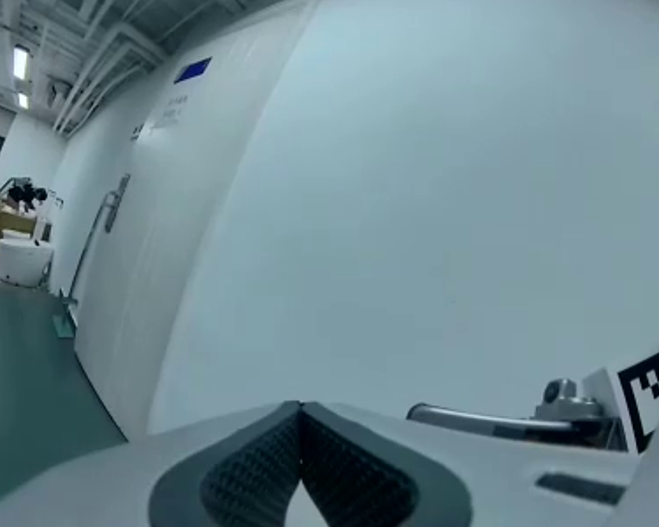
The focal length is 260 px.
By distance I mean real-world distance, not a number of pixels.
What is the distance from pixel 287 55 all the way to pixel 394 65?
453 millimetres

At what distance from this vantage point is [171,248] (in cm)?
85.9

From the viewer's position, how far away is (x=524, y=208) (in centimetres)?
44.8

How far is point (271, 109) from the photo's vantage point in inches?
31.33

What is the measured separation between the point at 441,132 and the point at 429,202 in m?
0.175

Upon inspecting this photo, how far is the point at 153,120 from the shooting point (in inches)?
48.68

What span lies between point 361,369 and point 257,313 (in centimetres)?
29.2

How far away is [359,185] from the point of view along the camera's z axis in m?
0.602

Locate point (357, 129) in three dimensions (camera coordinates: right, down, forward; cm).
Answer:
(7.5, -34.1, 63.9)

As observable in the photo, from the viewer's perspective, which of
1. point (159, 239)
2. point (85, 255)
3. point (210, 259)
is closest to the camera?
point (210, 259)

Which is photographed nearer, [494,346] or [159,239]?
[494,346]

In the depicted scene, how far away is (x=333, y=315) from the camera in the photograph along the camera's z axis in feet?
1.831

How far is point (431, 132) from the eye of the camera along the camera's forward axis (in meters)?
0.557

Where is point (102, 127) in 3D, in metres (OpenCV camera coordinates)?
(-2.508, -1.599, 2.200)

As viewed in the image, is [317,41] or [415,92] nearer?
[415,92]

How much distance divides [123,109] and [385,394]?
9.974 feet

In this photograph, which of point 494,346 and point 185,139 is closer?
point 494,346

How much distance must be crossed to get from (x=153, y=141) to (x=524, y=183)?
154.9 cm

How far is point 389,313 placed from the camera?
0.512 m

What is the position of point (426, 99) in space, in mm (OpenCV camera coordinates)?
(239, -397, 578)

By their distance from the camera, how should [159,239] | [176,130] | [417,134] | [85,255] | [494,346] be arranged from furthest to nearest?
[85,255] → [176,130] → [159,239] → [417,134] → [494,346]

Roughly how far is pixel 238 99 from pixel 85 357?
1552 millimetres

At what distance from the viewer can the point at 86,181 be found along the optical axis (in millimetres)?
1943
